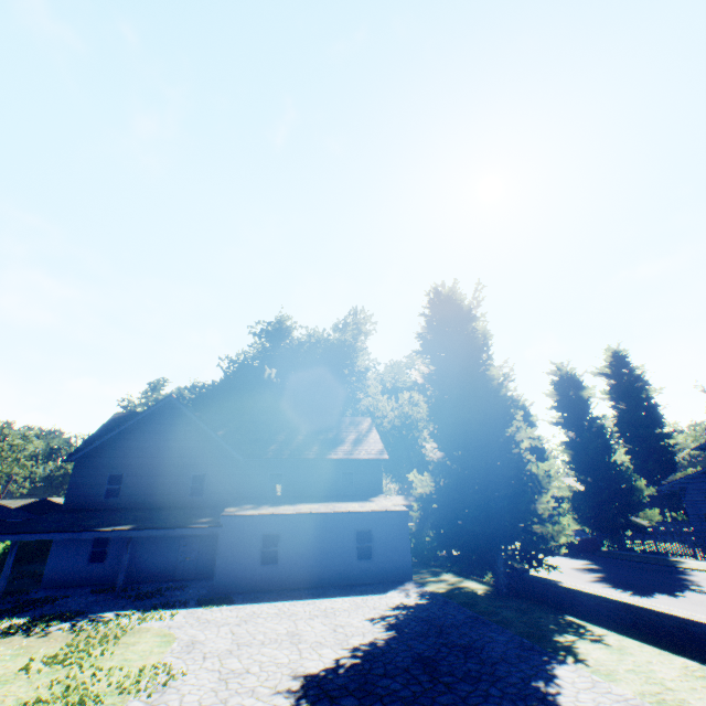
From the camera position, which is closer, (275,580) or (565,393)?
(275,580)

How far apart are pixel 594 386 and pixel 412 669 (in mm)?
31175

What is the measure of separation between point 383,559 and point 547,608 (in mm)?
8368

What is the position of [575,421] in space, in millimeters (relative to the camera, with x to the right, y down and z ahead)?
(20101, 6235, 31922)

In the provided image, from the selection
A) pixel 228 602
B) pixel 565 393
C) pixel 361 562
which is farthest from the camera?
pixel 565 393

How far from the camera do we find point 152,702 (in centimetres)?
731

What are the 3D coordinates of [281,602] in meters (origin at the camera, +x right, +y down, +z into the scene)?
(-3.01, 10.56, 14.92)

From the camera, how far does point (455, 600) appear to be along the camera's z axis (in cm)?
1452

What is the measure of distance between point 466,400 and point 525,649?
9.78 meters

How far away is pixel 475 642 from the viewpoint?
1000cm

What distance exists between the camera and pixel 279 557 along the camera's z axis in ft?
59.8

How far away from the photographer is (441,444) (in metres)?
17.3

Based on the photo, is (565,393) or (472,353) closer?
(472,353)

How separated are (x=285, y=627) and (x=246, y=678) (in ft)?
12.9

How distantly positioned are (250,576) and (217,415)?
15022mm

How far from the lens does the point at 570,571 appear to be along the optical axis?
65.1 ft

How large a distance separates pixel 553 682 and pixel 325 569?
12866mm

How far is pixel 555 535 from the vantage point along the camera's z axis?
1452 cm

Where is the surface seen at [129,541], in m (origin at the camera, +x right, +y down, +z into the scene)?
(-11.23, 9.46, 17.75)

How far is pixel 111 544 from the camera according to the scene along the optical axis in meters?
21.2

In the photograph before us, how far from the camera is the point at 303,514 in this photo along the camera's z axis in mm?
19188

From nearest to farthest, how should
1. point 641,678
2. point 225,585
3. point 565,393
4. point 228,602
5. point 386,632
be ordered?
point 641,678 → point 386,632 → point 228,602 → point 225,585 → point 565,393

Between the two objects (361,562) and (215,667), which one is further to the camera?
(361,562)
